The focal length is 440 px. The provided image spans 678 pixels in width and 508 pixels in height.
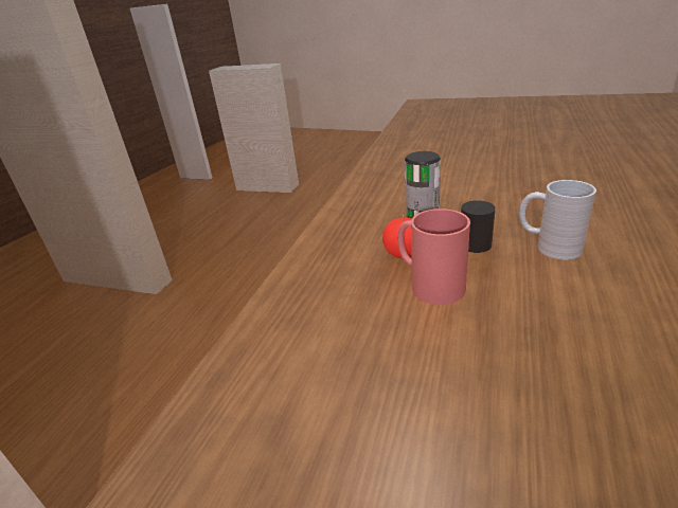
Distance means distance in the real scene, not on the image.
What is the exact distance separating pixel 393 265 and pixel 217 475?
0.417 m

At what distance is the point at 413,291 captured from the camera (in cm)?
66.6

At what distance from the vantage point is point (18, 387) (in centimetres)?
168.6

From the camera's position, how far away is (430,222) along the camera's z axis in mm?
655

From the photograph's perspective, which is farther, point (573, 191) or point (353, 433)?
point (573, 191)

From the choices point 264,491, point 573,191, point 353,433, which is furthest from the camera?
point 573,191

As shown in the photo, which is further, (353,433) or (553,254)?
(553,254)

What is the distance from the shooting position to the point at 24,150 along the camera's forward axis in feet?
6.240

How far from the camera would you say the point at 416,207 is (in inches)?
33.21

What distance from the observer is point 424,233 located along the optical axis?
590 millimetres

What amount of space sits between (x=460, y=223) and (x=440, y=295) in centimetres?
10.7

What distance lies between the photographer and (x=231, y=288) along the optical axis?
212.3 cm

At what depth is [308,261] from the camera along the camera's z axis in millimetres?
775

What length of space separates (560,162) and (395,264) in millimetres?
575

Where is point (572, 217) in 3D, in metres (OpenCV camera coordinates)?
(0.351, -0.055, 0.668)

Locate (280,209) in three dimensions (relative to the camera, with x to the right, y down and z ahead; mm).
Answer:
(-377, -288, 2844)

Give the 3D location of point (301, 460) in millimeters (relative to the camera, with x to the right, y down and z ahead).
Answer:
(-38, 210, 449)

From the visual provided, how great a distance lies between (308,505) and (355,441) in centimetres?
7.8

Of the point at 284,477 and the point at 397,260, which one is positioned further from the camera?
the point at 397,260

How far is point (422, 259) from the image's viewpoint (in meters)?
0.614

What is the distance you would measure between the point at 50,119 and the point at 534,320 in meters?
1.934

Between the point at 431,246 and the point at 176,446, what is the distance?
0.387m

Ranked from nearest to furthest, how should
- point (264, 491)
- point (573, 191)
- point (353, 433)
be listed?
point (264, 491) < point (353, 433) < point (573, 191)
